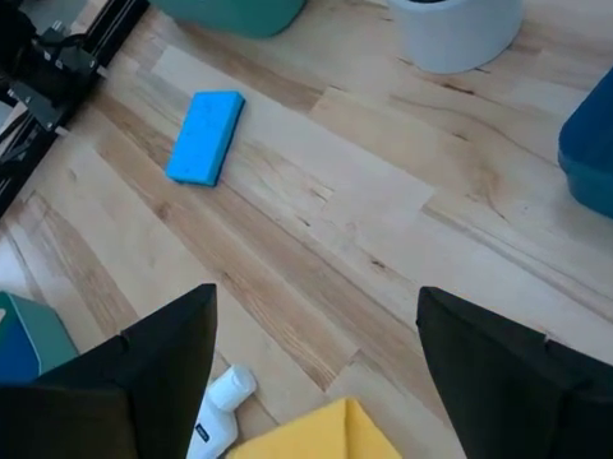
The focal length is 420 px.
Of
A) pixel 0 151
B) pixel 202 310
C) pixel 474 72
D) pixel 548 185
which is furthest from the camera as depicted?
pixel 0 151

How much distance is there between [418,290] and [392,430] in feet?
0.327

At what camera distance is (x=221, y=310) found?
380 millimetres

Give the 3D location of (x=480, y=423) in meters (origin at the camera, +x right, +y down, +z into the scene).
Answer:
(0.033, 0.037, 0.080)

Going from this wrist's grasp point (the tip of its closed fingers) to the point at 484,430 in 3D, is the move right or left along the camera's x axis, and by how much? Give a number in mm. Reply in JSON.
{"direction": "right", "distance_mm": 30}

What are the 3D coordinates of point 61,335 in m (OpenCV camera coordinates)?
(-0.275, 0.120, 0.445)

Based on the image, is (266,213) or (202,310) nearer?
(202,310)

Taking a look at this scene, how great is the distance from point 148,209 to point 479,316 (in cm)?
43.8

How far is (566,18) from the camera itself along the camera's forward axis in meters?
0.327

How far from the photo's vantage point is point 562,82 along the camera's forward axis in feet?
1.030

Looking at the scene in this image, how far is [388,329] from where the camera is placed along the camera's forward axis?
1.022ft

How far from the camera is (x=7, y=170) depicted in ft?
1.899

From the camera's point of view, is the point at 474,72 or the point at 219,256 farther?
the point at 219,256

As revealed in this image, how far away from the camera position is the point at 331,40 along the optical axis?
424mm

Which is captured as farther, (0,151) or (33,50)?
(0,151)

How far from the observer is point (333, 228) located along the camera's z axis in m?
0.357

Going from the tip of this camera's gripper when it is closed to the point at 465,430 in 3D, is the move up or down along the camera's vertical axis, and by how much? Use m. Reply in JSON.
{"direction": "down", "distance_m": 0.022}

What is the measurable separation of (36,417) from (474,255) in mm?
301

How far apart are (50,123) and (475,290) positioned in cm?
59.8

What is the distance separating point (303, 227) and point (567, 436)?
31.5cm

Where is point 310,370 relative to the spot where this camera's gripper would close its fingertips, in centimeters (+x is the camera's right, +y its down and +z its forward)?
(0.0, 9.2, 21.7)

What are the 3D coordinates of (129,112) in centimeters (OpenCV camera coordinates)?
(-23.8, -15.7, 54.2)

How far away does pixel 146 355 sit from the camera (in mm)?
66

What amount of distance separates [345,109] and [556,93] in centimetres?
16.6

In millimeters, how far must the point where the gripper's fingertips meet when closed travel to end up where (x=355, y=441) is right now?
221

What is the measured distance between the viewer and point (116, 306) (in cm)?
43.9

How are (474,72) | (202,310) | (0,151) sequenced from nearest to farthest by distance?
(202,310)
(474,72)
(0,151)
